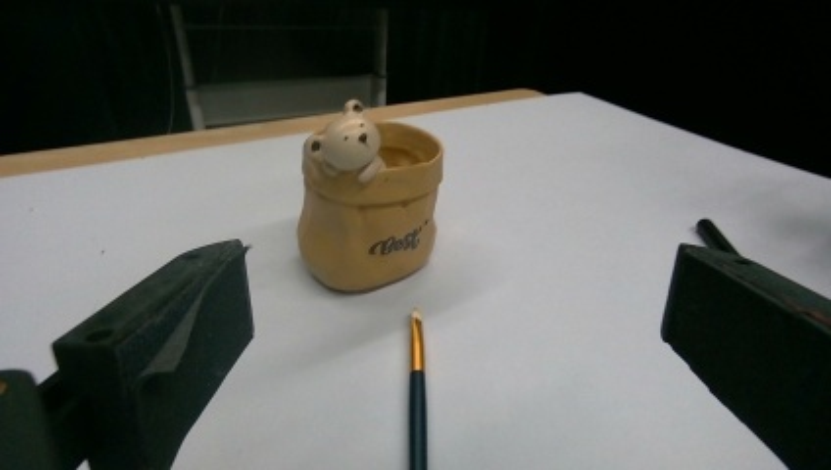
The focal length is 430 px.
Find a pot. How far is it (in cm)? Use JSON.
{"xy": [369, 222], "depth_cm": 22.0}
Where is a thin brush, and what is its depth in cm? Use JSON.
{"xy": [418, 390], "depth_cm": 19.1}
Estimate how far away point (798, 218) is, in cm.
37.1
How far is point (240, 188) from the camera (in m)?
0.335
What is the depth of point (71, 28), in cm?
123.1
